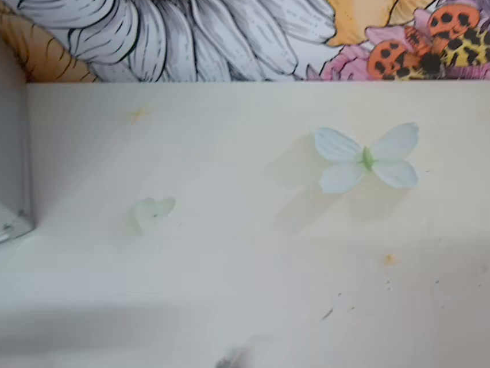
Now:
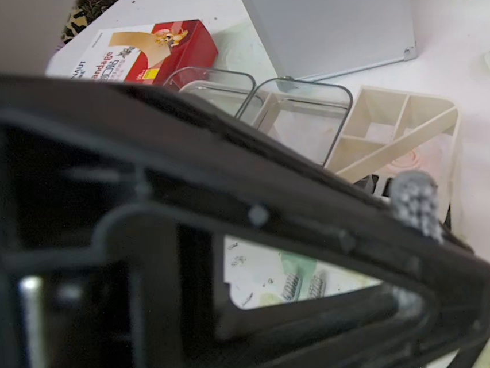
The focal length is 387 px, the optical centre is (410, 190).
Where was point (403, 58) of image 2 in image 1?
[7, 236]
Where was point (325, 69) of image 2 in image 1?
out of view
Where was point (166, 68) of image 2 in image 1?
out of view
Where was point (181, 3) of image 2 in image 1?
out of view
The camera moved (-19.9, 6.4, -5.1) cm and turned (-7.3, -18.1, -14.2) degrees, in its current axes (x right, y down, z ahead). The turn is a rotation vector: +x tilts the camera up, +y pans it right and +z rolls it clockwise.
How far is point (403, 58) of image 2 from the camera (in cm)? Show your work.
Same point in image 1: (7, 236)
Lens distortion: small, but non-square pixels can throw off triangulation
Estimated depth: about 44.4 cm
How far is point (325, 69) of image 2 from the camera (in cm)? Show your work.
Same point in image 1: out of view, so can't triangulate
Estimated depth: about 43.7 cm
